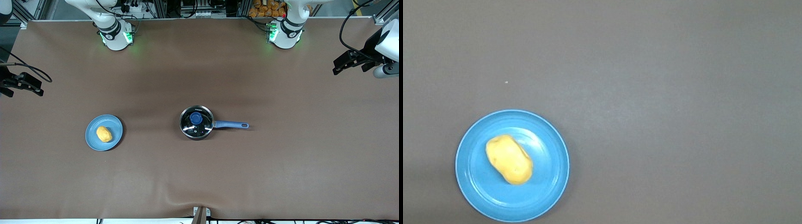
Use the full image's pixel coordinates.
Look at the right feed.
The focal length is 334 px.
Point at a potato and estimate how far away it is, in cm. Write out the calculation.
Pixel: (509, 160)
Edges: (491, 138), (528, 180)
Span in the image = sqrt((528 - 491)**2 + (180 - 138)**2) = 56 px
Actual span ~ 9.3 cm
Depth = focal length * actual span / span in the image = 334 * 9.3 / 56 = 55.5 cm
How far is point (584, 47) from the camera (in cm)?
58.6
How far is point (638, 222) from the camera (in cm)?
61.6
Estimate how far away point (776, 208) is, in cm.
62.4
